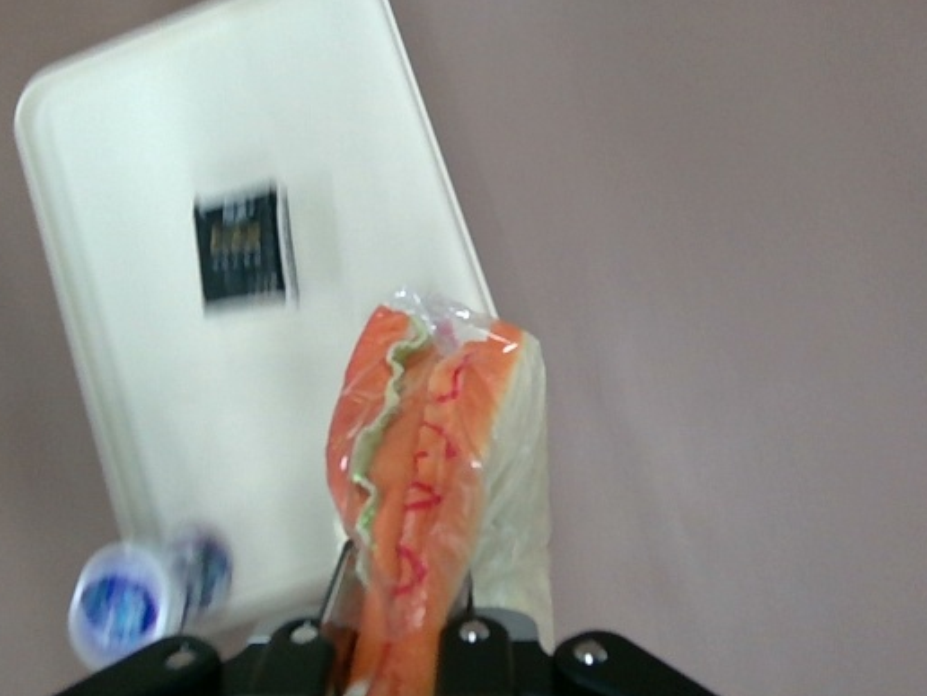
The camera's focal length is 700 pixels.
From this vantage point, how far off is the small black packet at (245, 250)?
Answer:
Maybe 0.417 meters.
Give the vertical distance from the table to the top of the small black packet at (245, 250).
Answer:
It reaches 0.034 meters.
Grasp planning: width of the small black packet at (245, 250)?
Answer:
The small black packet at (245, 250): about 0.057 meters.
